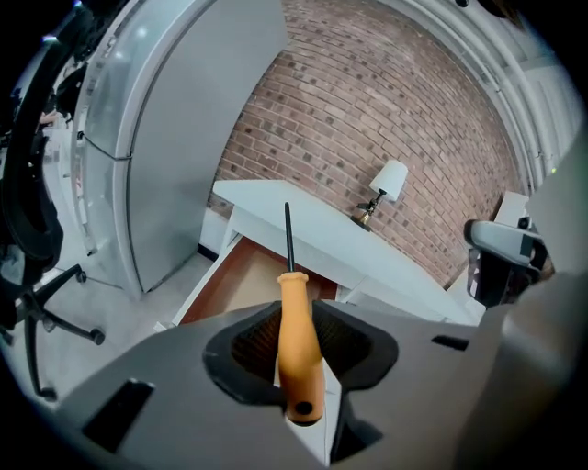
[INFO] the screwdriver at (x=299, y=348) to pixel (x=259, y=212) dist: 6.6 in
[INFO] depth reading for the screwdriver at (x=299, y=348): 3.3 in
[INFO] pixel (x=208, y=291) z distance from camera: 10.3 in
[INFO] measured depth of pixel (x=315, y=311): 4.0 in
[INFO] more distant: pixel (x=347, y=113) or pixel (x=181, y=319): pixel (x=347, y=113)
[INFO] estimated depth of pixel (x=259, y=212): 7.7 in
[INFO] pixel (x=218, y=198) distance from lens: 32.3 in
